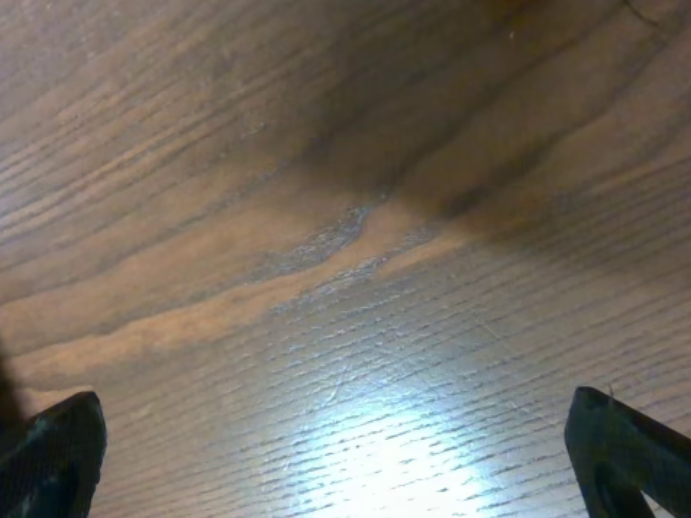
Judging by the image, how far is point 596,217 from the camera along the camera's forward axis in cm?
15.9

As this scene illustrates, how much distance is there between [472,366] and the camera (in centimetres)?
17.0

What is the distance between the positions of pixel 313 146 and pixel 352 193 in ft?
0.08

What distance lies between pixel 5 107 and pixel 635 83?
25.8cm

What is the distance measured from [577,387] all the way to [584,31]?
120 mm

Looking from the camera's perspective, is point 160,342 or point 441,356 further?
point 160,342

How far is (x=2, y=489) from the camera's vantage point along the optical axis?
68 millimetres

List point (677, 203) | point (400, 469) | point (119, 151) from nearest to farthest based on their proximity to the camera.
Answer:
1. point (677, 203)
2. point (400, 469)
3. point (119, 151)

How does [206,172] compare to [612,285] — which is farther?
[206,172]

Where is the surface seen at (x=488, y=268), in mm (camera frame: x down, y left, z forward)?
(3, -50, 167)

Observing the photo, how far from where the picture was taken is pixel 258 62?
0.18m

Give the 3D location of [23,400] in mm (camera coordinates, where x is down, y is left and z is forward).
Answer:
(67, 152, 216)

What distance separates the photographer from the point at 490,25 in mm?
163

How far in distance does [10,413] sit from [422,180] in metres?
0.22

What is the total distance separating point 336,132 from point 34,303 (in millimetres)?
161

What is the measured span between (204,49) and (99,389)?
15.4 cm

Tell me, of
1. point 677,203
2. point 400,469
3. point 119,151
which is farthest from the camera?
point 119,151

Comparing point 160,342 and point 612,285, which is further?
point 160,342

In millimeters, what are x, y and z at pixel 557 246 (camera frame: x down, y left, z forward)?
(-4, -72, 162)

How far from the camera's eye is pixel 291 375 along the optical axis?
186 mm

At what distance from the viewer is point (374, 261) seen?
6.93 inches

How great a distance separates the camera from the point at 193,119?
19.0cm

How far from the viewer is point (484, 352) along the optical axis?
0.554 feet
